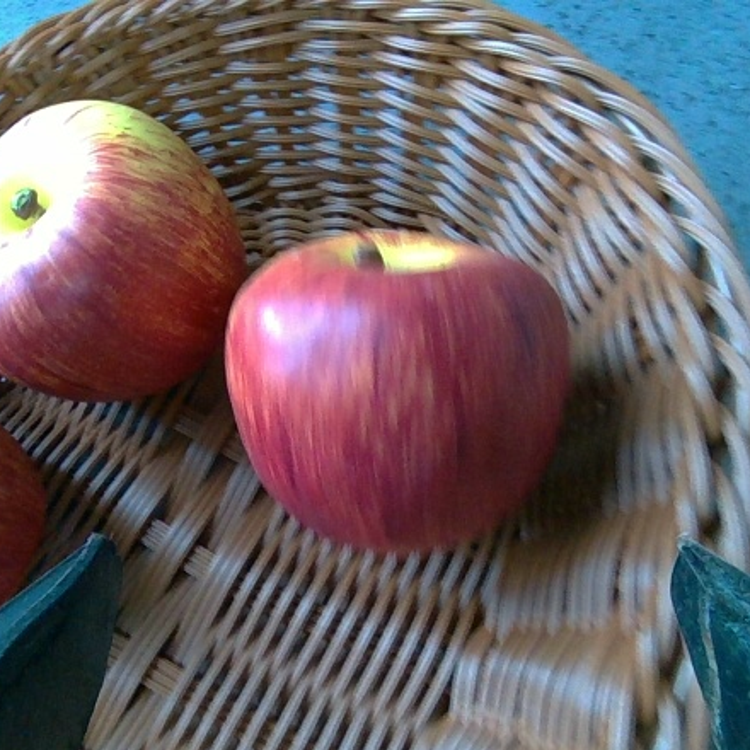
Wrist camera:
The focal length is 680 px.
The camera depth at the red apple at (399, 358) is one hundred nineteen millimetres.
The camera is separated from the wicker basket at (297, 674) by one hundred seventy-four millimetres.
The side of the gripper that the wicker basket is on is the left.
You point straight at the red apple at (399, 358) after moving four millimetres to the right and nineteen millimetres up.
The gripper, to aim squarely at the wicker basket, must move in the image down.
